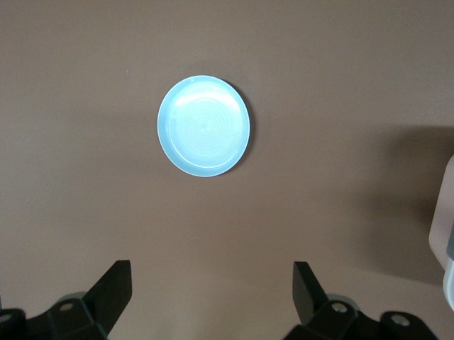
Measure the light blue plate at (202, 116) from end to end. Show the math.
Actual size ≈ 18.4 cm
Edge pixels: (203, 76), (203, 176)
Apparent size = 176 - 76 = 100 px
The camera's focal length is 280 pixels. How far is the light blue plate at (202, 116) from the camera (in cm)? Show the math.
Distance from the camera = focal length * actual size / apparent size = 280 * 18.4 / 100 = 51.5 cm
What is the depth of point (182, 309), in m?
0.635
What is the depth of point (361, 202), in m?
0.466
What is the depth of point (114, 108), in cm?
57.9
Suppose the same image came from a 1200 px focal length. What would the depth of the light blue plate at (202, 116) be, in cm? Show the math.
Distance from the camera = focal length * actual size / apparent size = 1200 * 18.4 / 100 = 220.8 cm
